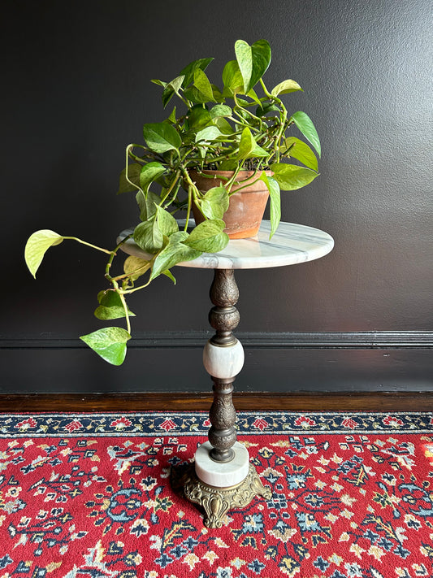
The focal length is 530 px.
The span of the marble disc on base from edge to edge is 9.7 cm.
From the image, the width of the terracotta pot is estimated at 14.1 cm.
The accent table is approximately 29.9 cm in width.
End to end, the round marble tabletop spans about 32.7 cm.
The longest side of the pothos plant at (174, 189) is approximately 53.0 cm.
A ruler laid along the table foot would read about 18.4 cm.
